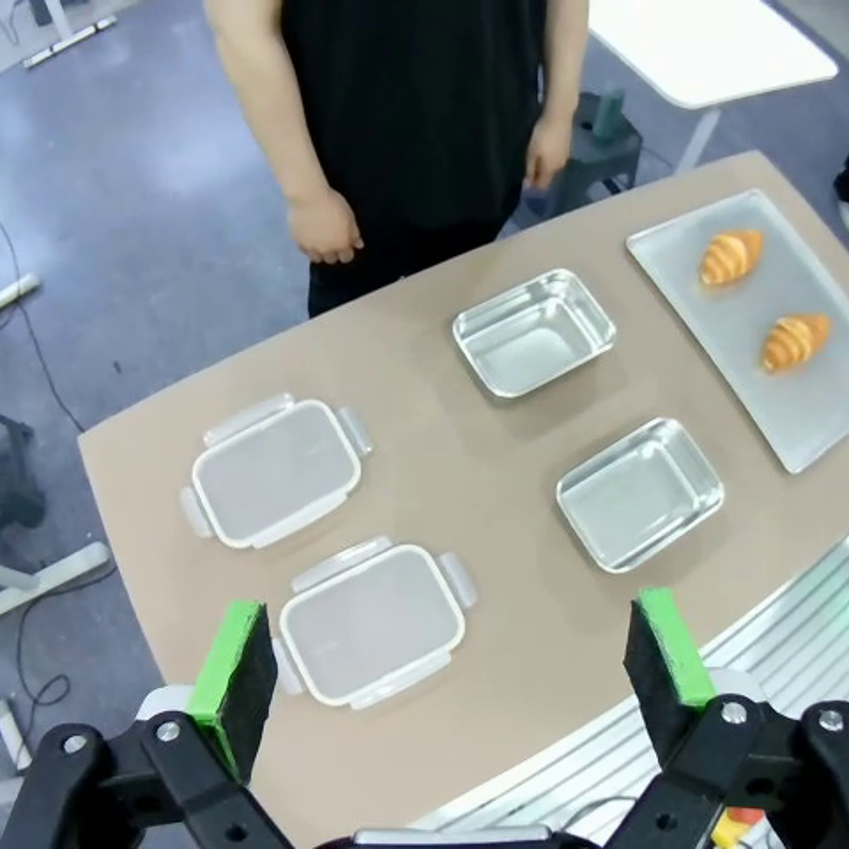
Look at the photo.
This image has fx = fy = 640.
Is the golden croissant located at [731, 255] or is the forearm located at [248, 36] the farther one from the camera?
golden croissant

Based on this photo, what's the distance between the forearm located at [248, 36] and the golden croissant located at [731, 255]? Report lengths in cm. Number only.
69.7

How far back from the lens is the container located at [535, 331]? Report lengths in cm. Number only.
83.1

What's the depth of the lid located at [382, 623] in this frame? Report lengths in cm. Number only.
68.8

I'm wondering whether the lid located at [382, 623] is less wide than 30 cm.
yes

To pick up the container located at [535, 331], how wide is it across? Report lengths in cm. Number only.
12.8

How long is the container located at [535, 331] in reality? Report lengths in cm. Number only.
18.2

